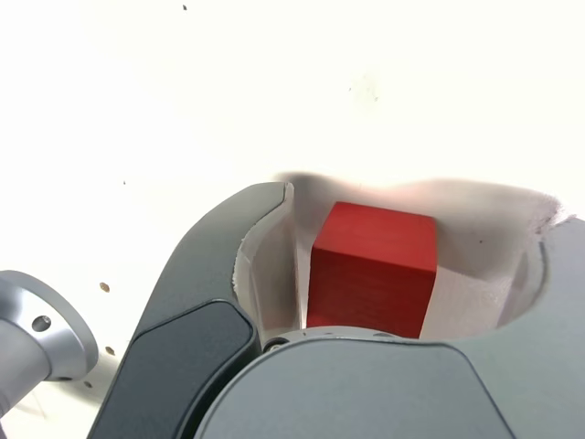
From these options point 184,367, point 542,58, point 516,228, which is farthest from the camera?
point 516,228

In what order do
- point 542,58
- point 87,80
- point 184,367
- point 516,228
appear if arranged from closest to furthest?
point 184,367
point 542,58
point 516,228
point 87,80

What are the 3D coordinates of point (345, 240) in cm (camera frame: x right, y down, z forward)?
(1.9, 0.7, 12.4)

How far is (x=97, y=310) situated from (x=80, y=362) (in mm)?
57

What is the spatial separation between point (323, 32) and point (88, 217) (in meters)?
0.170

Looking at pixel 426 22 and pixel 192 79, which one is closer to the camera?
pixel 426 22

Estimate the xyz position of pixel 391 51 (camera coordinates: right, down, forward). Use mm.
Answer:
(35, -58, 122)

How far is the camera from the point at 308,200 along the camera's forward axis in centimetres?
15.9

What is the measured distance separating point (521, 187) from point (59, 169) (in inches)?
8.94

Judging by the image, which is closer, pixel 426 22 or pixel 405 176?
pixel 426 22

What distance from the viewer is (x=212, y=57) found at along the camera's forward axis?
0.143m

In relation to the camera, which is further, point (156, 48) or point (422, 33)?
point (156, 48)

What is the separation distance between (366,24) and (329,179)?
0.194 ft

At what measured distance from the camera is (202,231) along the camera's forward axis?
0.310 feet

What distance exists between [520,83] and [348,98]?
5.6cm

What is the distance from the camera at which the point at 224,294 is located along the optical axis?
7.6cm

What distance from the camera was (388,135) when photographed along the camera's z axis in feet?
0.443

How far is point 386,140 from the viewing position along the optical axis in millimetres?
136

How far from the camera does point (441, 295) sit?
159mm

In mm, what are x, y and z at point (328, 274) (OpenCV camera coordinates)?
(13, 18, 120)

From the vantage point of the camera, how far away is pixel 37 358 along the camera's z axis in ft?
0.838

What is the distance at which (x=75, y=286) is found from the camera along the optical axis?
24.9cm

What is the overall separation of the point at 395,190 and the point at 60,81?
16.6cm
